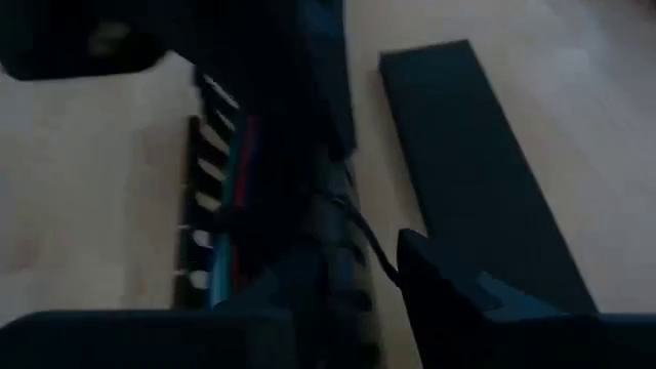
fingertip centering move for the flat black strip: 2.2 inches right, 0.2 inches up
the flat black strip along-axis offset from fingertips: 2.1 inches
